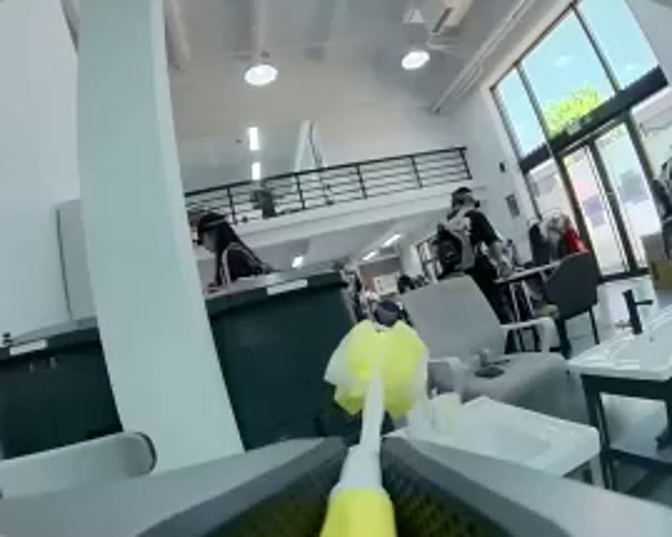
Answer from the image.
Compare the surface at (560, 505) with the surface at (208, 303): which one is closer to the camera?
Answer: surface at (560, 505)
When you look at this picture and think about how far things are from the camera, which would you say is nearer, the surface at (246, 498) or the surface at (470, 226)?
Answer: surface at (246, 498)
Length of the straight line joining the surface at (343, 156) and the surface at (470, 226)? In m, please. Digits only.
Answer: 4.62
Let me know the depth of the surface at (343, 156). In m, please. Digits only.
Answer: 6.80
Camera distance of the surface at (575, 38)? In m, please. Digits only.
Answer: 4.41
